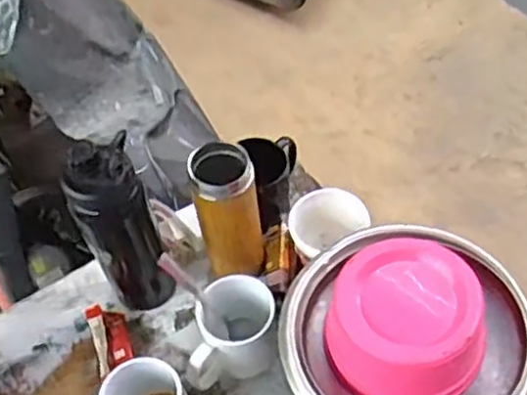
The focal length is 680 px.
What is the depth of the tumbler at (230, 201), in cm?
75.9
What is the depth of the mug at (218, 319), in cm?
72.8
